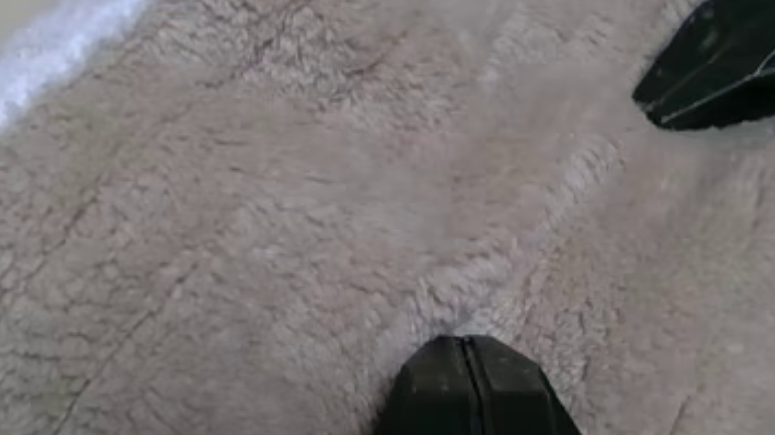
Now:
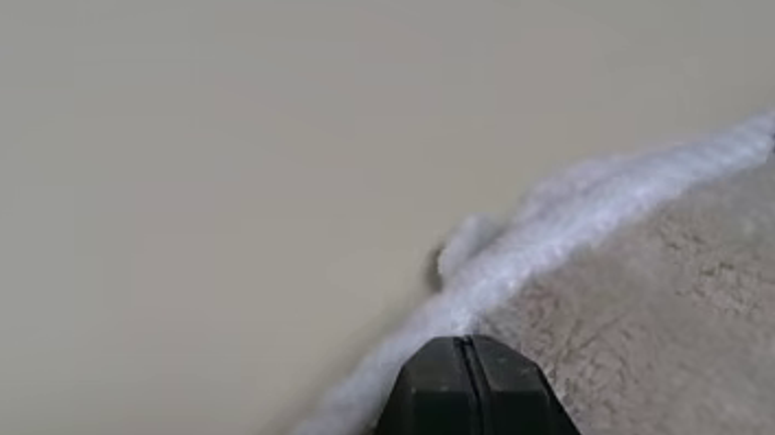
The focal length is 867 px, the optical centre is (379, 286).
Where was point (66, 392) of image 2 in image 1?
out of view
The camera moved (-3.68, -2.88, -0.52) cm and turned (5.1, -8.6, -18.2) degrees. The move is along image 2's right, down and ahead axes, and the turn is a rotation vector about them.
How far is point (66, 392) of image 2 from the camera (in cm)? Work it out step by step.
In image 1: out of view, so can't triangulate
Estimated depth ~ 16.1 cm
